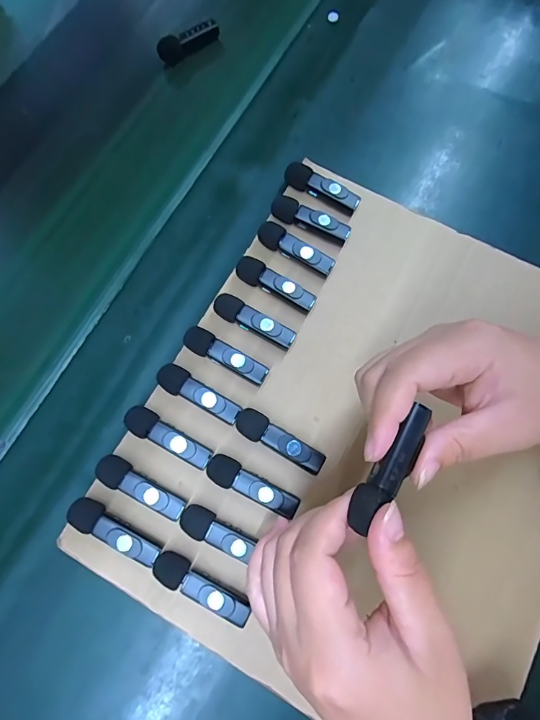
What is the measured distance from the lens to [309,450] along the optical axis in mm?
275

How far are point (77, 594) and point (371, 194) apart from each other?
367 mm

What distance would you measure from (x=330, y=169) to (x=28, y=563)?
0.37m

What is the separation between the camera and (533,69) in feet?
1.25

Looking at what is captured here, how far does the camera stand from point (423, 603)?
0.16 m

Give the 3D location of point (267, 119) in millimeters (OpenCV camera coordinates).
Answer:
(-2, -219, 370)

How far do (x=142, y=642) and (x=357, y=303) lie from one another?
277 mm

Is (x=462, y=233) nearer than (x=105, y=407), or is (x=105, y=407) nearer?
(x=105, y=407)

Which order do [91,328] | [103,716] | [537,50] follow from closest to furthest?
[103,716] < [91,328] < [537,50]

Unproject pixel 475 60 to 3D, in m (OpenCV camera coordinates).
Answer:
(0.197, -0.286, 0.388)

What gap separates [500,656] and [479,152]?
385 millimetres

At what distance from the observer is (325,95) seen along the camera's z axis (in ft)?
1.23

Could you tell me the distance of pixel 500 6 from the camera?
42.5 centimetres

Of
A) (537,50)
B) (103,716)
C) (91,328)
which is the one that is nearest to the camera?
(103,716)

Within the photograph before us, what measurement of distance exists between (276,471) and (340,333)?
113 mm

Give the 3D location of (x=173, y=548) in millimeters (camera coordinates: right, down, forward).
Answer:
(-64, 124, 268)

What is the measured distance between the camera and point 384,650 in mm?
157

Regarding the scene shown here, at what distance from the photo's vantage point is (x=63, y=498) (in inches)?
11.02

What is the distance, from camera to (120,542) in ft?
0.84

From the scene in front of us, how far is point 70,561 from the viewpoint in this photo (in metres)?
0.27

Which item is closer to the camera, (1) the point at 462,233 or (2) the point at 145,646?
(2) the point at 145,646

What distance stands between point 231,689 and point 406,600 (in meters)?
0.16
